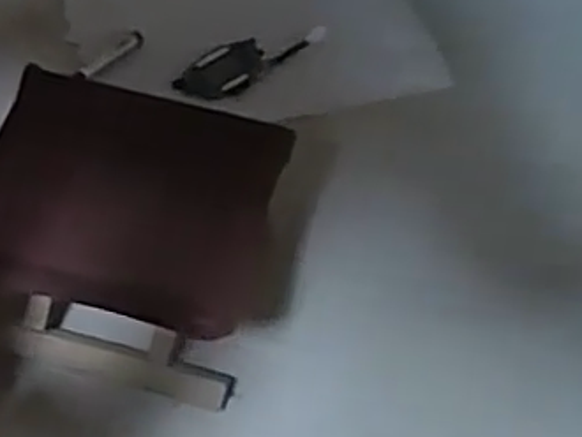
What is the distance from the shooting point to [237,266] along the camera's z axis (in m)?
0.87

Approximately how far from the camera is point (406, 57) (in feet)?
4.42

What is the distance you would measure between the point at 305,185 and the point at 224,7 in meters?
0.39

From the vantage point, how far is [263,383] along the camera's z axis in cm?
102.8

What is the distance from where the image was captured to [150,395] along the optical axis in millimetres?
999

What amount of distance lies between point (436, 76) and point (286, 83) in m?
0.20

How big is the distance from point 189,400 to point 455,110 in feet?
1.76

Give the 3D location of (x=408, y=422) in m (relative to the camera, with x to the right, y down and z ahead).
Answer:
(0.118, 0.209, 1.042)

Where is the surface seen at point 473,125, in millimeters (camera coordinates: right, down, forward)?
(227, -117, 1281)

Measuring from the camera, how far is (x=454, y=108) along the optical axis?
4.235ft

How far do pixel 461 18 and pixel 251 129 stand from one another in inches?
27.19

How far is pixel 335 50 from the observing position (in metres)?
1.33

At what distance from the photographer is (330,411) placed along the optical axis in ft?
3.37

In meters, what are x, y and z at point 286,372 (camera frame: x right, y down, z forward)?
(-0.006, 0.161, 1.040)

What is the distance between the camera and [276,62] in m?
1.29

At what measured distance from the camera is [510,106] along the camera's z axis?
1419 millimetres

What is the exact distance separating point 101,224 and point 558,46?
0.84m

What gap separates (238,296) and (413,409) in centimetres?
28.6
